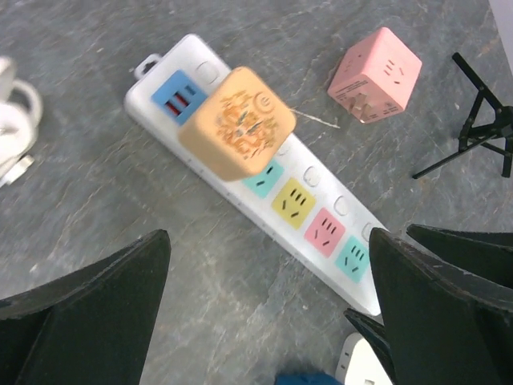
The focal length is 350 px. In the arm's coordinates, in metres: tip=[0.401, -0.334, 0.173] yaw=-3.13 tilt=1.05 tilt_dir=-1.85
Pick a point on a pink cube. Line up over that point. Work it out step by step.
Pink cube: at (378, 70)
Where the gripper would land: (187, 233)
Offset right in the image ≈ 0.158 m
Offset up in the image ≈ 0.147 m
Image right, in the arm's axes = (cos(yaw), sin(yaw)) = (cos(-3.13), sin(-3.13)) = (-1.000, -0.012)
Image up, in the arm's axes = (-sin(yaw), cos(yaw)) = (0.012, -1.000)
Move = offset right × image right + offset up × image up = 0.158 × (-1.000, -0.012) + 0.147 × (0.012, -1.000) = (-0.156, -0.149) m
New position = tip + move = (0.401, -0.334) + (-0.156, -0.149) = (0.245, -0.483) m
Distance to move = √((-0.156)² + (-0.149)²) = 0.216 m
Lined up to begin with (within 0.02 m)? 0.216 ≥ 0.02, so no
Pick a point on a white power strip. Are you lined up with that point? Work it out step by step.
White power strip: at (320, 228)
Where the gripper would land: (187, 233)
Offset right in the image ≈ 0.112 m
Offset up in the image ≈ 0.004 m
Image right, in the arm's axes = (cos(yaw), sin(yaw)) = (cos(-3.13), sin(-3.13)) = (-1.000, -0.012)
Image up, in the arm's axes = (-sin(yaw), cos(yaw)) = (0.012, -1.000)
Move = offset right × image right + offset up × image up = 0.112 × (-1.000, -0.012) + 0.004 × (0.012, -1.000) = (-0.112, -0.005) m
New position = tip + move = (0.401, -0.334) + (-0.112, -0.005) = (0.289, -0.339) m
Distance to move = √((-0.112)² + (-0.005)²) = 0.112 m
Lined up (within 0.02 m)? 0.112 ≥ 0.02, so no
